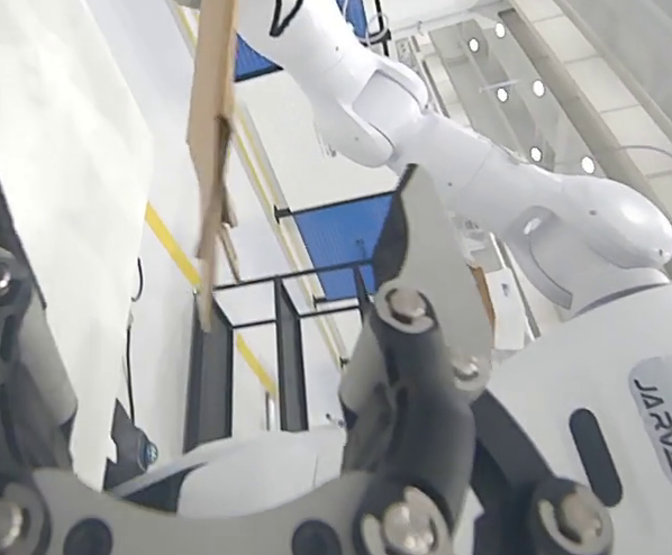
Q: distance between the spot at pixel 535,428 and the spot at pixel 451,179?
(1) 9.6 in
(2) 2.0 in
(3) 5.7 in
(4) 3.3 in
1

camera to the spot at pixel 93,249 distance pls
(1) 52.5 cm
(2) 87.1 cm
1

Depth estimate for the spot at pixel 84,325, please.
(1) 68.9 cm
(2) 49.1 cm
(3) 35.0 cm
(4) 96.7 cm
2

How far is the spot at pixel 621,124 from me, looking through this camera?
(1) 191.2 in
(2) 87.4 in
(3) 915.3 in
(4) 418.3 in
1

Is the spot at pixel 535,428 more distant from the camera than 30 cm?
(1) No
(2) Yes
2

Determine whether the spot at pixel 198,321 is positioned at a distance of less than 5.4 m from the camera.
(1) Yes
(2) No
1

